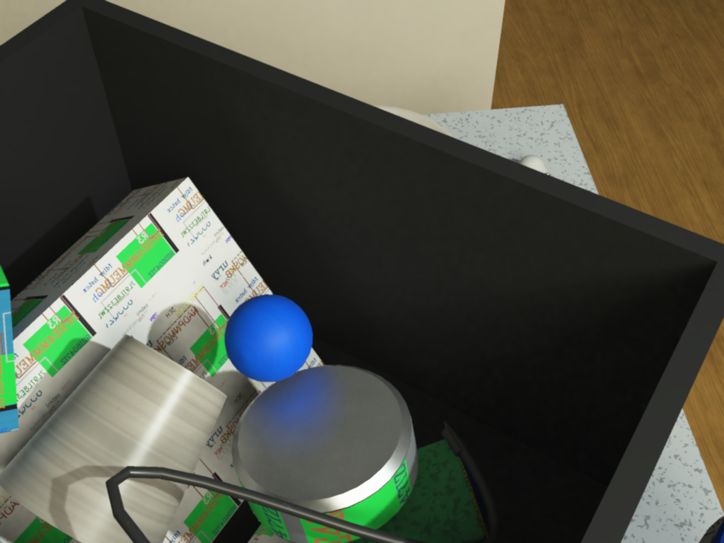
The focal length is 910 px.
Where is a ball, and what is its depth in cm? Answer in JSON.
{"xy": [268, 338], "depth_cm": 42.2}
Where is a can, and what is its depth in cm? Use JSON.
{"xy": [327, 451], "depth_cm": 41.0}
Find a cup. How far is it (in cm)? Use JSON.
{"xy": [113, 435], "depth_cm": 39.0}
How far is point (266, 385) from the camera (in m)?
0.540
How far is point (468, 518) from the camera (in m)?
0.412
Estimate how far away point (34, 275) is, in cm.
59.1
